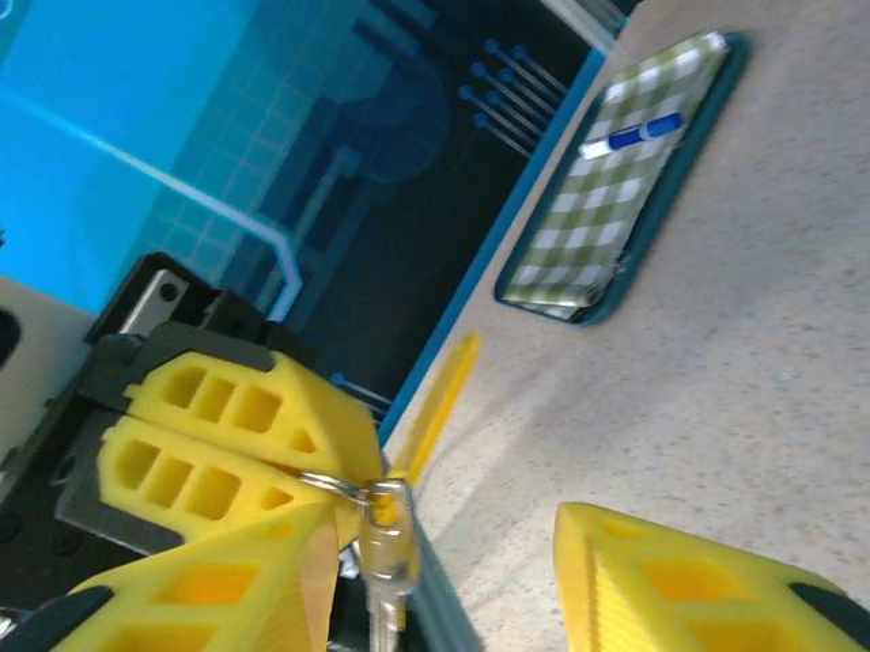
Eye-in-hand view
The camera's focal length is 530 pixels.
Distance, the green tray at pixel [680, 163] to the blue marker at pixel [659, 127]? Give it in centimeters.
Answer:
5cm
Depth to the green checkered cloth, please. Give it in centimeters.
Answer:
55cm
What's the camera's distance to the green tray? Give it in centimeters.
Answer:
47cm
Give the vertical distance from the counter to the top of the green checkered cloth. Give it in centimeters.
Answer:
2cm
